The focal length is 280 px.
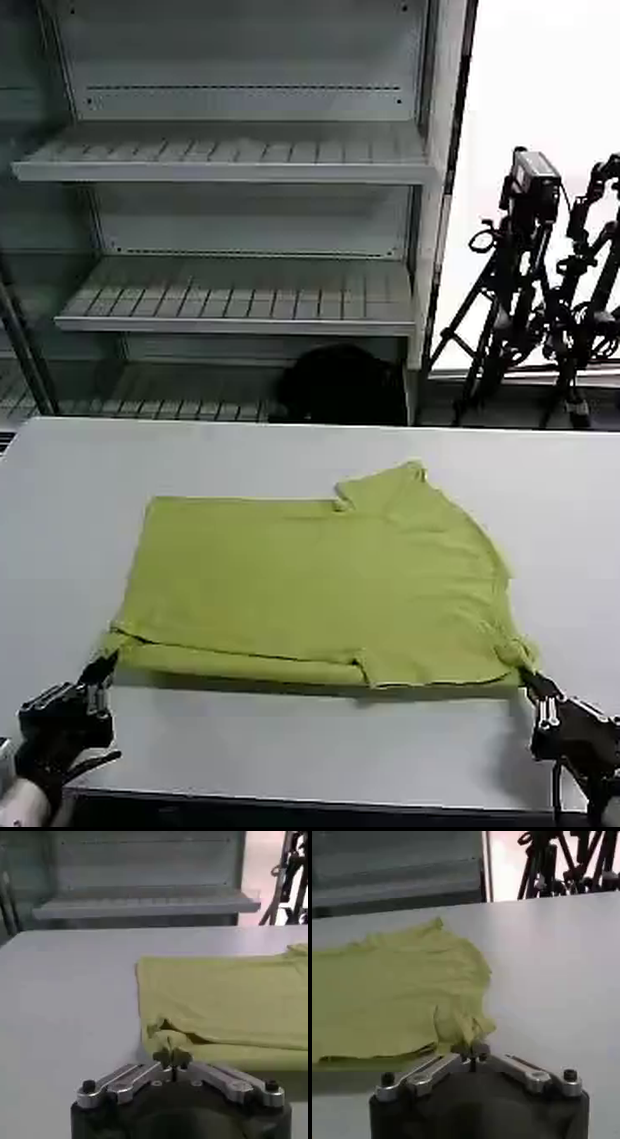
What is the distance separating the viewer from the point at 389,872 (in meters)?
1.358

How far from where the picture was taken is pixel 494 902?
616 mm

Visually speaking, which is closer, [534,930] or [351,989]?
[351,989]

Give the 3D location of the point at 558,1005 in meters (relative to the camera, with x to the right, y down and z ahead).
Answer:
(0.102, 0.023, 0.306)

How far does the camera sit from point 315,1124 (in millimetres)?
217

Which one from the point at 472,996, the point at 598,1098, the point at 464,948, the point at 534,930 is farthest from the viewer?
the point at 534,930

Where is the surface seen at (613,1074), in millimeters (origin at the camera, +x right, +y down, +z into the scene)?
(121, 74, 226)

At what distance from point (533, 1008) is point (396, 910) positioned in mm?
1312

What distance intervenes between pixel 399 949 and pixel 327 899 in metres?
0.905

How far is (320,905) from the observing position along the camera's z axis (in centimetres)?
116.0

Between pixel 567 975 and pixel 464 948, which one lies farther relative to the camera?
pixel 464 948

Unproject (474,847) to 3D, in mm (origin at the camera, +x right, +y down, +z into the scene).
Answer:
(41, -644, 1315)

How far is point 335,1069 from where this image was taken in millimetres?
257

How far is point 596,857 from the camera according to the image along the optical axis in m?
1.137

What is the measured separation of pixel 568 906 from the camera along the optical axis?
1.788 ft

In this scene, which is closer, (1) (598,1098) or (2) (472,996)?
(1) (598,1098)

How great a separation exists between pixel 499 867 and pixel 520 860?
0.348ft

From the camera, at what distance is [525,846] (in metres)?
1.332

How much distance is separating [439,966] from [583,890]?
1.015 meters

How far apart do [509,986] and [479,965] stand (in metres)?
0.060

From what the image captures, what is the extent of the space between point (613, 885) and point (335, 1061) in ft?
4.155

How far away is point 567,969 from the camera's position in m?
0.364

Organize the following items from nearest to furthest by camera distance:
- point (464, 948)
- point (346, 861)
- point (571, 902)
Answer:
point (464, 948) → point (571, 902) → point (346, 861)
